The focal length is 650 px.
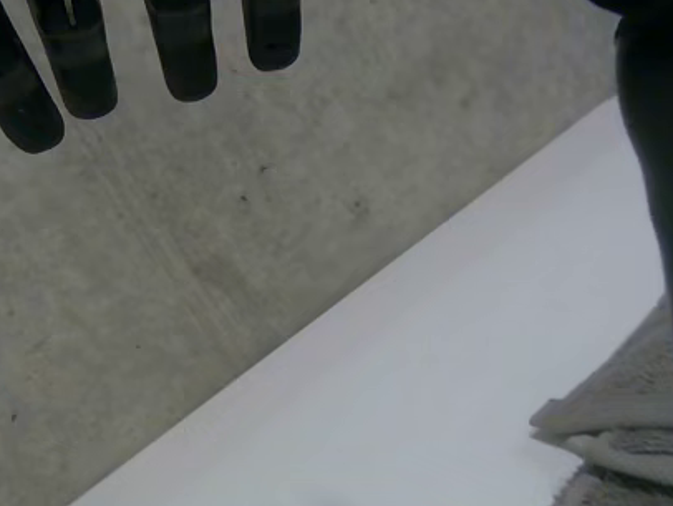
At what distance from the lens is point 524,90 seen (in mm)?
872

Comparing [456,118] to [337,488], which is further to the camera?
[456,118]

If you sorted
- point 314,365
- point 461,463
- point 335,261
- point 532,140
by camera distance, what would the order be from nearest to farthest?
point 461,463 → point 314,365 → point 335,261 → point 532,140

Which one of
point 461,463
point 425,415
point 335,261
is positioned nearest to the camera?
point 461,463

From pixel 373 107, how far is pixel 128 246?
0.32 meters

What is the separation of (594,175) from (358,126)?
0.26m

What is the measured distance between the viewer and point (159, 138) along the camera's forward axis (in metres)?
0.65

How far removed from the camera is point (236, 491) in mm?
430

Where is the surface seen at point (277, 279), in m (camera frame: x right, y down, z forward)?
(-0.064, 0.029, 0.701)

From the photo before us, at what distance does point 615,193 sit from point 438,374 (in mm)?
255

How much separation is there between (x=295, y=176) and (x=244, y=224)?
0.08 meters

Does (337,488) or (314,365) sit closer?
(337,488)

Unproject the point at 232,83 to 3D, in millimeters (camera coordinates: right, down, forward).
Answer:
(-109, -176, 693)

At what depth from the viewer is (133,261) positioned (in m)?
0.63

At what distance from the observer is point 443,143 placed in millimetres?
810

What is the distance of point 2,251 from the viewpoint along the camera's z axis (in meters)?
0.58

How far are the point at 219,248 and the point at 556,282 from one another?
0.34 metres

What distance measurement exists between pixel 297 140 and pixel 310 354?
24.4cm

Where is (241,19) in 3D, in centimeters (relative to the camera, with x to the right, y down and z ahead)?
(-10.1, -24.4, 70.0)

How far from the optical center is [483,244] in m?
0.64

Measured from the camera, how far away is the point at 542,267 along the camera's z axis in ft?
1.68

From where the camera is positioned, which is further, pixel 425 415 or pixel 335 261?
pixel 335 261

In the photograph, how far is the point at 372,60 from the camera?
771 mm
